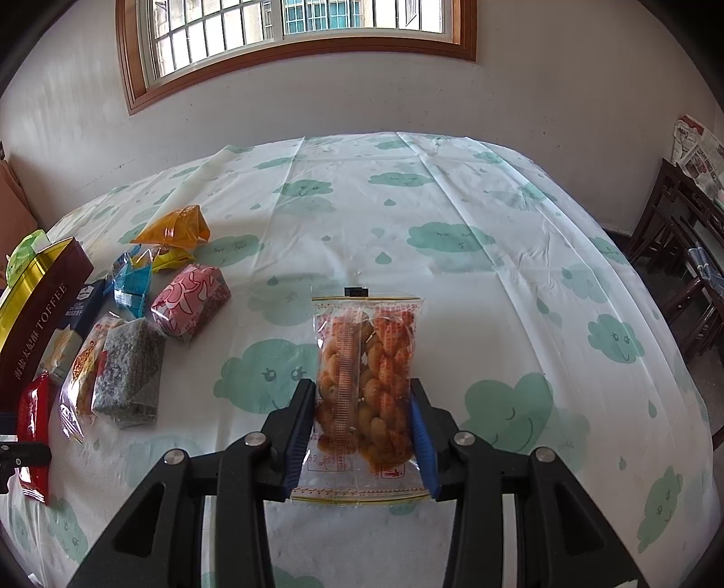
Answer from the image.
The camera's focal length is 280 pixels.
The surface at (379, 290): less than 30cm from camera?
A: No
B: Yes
B

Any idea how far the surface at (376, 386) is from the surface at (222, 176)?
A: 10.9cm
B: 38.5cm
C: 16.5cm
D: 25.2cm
B

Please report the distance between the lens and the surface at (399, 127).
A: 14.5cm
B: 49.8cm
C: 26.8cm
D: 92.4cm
D

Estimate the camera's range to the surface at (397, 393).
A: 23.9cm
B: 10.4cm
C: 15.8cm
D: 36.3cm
B

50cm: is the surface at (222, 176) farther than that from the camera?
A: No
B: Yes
A

